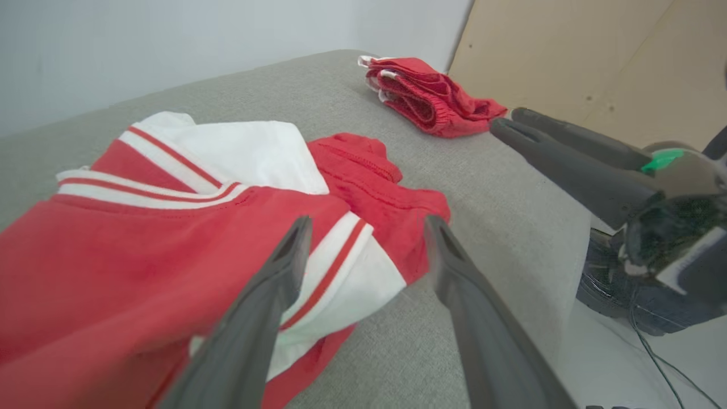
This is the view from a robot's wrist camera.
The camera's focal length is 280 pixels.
> I'd like to know how much farther the surface at x=242, y=256 is than the surface at x=253, y=352 from where the camera is. Use inches. Answer in JSON.
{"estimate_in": 2.3}
> Compute the depth of the surface at x=443, y=86 in camera coordinates. Use inches. Answer in JSON.
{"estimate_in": 12.1}
> How far off is the surface at x=205, y=73 from whoever took this picture? Use inches. Answer in JSON.
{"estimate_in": 18.9}
> Is the distance from the camera to the surface at x=478, y=138 smaller than the distance from the camera to the surface at x=413, y=19? Answer in JSON.
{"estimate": true}
